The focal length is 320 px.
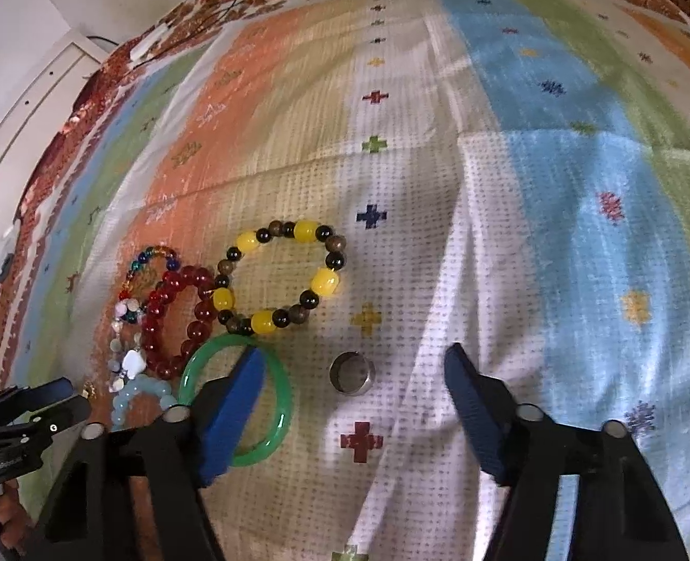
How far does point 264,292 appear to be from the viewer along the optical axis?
0.176 meters

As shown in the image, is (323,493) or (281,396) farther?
(281,396)

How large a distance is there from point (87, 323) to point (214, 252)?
0.525ft

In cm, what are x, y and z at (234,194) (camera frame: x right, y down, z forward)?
(-8.1, -6.2, 21.7)

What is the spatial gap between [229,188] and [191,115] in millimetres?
177

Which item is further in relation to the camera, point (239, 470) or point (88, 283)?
point (88, 283)

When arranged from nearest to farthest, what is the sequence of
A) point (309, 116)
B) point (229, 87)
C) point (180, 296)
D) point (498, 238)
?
point (498, 238), point (180, 296), point (309, 116), point (229, 87)

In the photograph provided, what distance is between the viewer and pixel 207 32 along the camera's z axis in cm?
48.3

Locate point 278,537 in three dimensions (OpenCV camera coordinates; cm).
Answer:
(-3.4, 12.5, 11.5)

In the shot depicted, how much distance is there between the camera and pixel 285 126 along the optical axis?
0.760 feet

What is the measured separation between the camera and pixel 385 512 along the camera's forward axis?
0.110 meters

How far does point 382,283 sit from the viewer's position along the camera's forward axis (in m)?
0.155

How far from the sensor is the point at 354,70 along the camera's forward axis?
0.241m

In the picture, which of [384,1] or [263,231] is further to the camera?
[384,1]

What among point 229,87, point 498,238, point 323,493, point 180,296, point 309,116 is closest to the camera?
point 323,493

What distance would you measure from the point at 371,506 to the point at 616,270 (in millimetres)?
164

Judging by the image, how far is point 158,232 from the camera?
0.233 meters

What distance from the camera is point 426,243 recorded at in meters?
0.155

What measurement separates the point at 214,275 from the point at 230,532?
15.6cm

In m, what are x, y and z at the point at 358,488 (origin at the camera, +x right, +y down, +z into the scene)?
(0.005, 0.092, 0.119)

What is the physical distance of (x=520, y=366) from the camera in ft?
0.399

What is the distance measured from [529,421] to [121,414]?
24.0 centimetres

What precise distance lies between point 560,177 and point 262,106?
0.254 m
